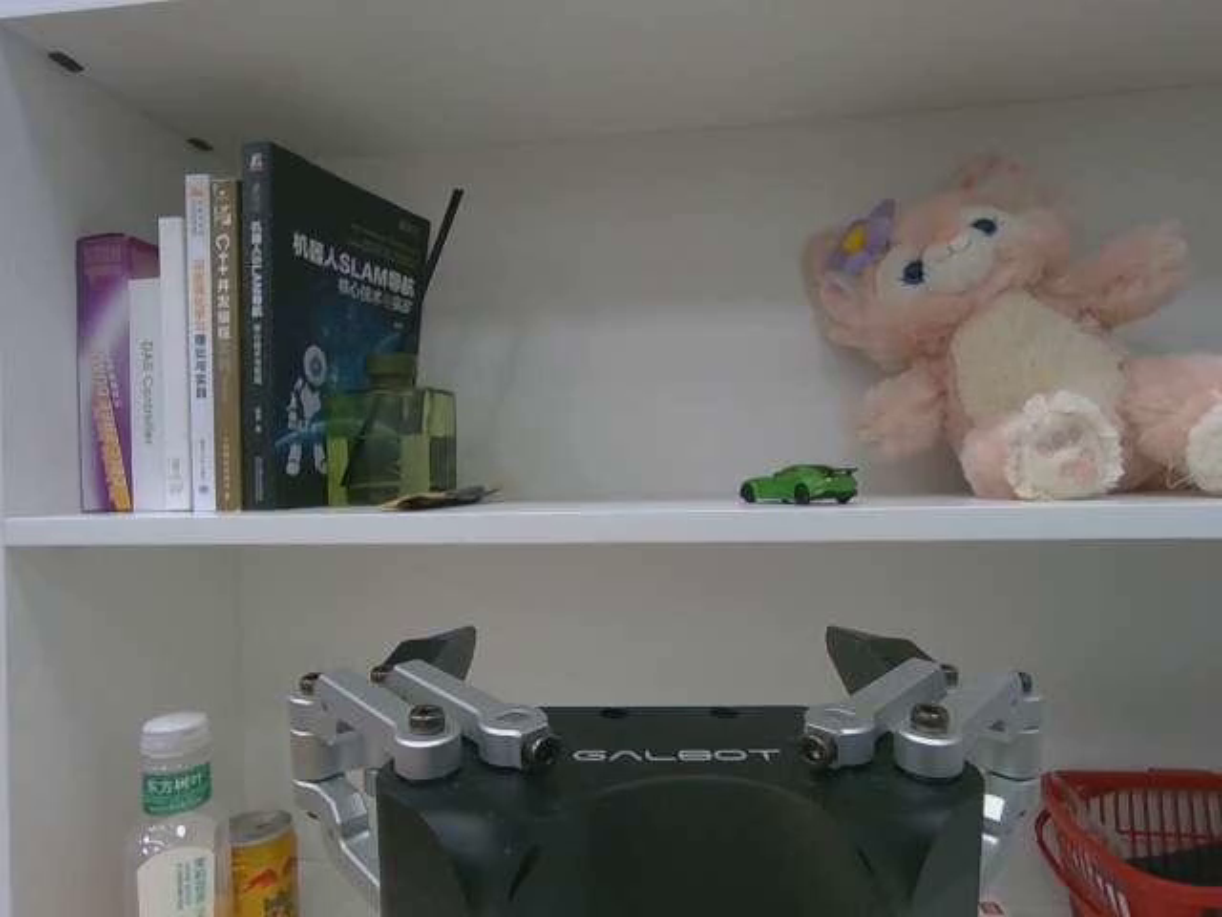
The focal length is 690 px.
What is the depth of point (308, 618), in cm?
71.1
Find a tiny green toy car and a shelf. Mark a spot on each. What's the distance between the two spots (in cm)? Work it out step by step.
Tiny green toy car: at (800, 484), depth: about 44.6 cm
Shelf: at (611, 520), depth: about 42.3 cm
Difference in the image plane: about 12.5 cm
Depth difference = 44.6 - 42.3 = 2.3 cm
Total distance = sqrt(difference in the image plane^2 + depth difference^2) = sqrt(12.5^2 + 2.3^2) = 12.7 cm
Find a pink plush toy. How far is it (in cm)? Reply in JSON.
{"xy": [1012, 344], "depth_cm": 51.2}
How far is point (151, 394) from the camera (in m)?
0.53
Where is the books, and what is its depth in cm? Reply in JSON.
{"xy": [251, 337], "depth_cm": 51.2}
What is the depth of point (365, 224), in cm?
60.3
